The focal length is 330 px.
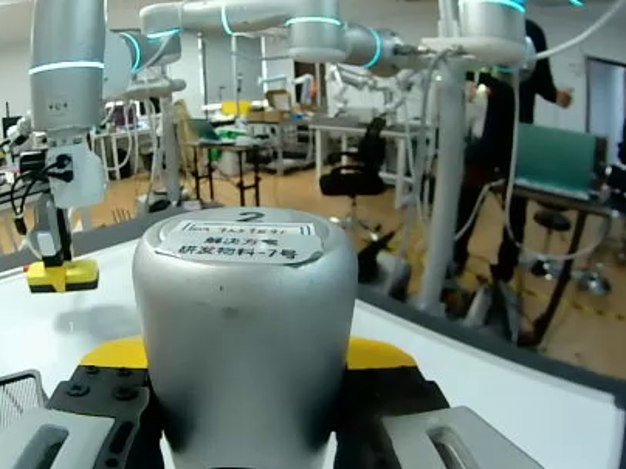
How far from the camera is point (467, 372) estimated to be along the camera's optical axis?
33.4cm

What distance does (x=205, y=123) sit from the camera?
238.8cm

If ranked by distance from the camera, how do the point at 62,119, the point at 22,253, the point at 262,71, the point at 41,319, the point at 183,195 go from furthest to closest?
the point at 262,71
the point at 183,195
the point at 22,253
the point at 41,319
the point at 62,119

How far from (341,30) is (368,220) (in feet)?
7.591

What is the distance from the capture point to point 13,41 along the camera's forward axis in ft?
8.268

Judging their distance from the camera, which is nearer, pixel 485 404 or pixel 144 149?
pixel 485 404

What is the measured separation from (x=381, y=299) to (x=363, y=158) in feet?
6.779

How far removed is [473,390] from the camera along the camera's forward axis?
307mm

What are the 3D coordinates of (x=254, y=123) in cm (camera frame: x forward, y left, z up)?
(425.9, 77.2, 152.4)

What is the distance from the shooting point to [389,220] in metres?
2.927

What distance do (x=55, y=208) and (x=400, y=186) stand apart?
3.155 meters

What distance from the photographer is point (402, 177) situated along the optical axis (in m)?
3.135

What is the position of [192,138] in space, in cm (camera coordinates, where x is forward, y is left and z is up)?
(241.2, 94.7, 76.3)

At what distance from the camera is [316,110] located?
506.1 cm

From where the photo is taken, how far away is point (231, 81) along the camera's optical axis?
4620mm

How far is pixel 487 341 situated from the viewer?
377 mm

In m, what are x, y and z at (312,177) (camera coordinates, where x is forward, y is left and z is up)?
(4.365, 0.004, 0.763)

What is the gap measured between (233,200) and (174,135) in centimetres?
113.3

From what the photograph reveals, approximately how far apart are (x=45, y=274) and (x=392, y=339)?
460mm

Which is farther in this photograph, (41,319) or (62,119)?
(41,319)

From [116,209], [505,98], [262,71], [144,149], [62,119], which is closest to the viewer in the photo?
[62,119]

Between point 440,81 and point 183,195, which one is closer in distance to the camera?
point 440,81

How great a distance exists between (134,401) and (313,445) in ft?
0.159
